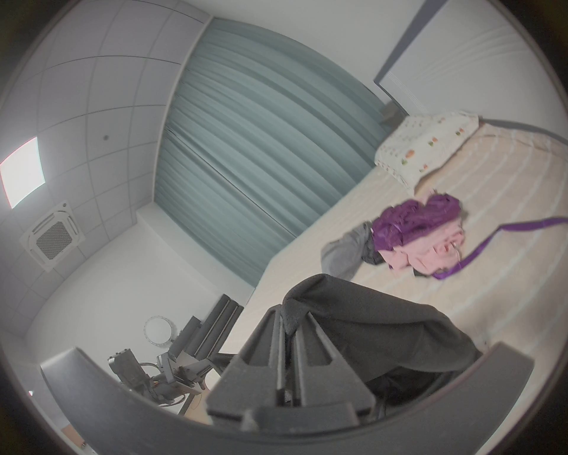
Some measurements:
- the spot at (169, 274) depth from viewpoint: 7.9 ft
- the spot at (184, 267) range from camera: 8.4 ft
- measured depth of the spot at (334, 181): 4.9 ft
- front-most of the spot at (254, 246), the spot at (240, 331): the spot at (240, 331)
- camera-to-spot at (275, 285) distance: 3.6 ft
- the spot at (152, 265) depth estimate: 7.5 ft
